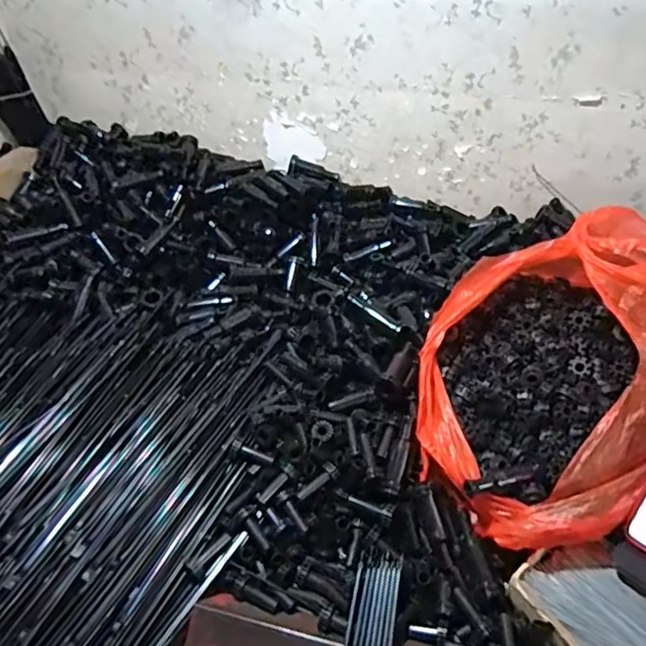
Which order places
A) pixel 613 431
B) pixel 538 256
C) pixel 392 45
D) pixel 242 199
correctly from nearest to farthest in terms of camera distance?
pixel 613 431 → pixel 538 256 → pixel 392 45 → pixel 242 199

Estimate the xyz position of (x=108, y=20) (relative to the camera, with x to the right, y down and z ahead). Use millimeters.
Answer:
(-263, -374, 723)

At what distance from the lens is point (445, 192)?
734 millimetres

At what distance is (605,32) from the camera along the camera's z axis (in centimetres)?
55.5

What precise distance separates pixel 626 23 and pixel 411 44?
0.218 meters

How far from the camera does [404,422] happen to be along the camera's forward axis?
49.0 cm

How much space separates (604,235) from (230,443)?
377 millimetres

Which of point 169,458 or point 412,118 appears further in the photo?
point 412,118

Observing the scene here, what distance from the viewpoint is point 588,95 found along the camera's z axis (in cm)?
59.9

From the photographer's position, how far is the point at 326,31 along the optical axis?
64.4 cm

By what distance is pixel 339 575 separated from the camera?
45.4 centimetres

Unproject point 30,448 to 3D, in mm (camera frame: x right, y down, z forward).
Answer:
(-259, 111, 530)

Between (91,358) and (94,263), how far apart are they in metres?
0.149

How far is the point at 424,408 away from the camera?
0.481m

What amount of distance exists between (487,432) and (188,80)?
1.902 feet

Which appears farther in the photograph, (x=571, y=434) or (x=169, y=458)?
(x=169, y=458)

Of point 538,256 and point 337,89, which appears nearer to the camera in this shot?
point 538,256

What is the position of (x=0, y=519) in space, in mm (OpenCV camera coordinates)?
(-258, 158, 483)

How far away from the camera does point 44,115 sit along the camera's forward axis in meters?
0.828

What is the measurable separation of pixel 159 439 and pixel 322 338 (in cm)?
17.6

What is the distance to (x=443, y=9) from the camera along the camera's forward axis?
0.589m

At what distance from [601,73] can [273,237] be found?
0.420 meters

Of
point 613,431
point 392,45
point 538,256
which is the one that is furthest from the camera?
point 392,45
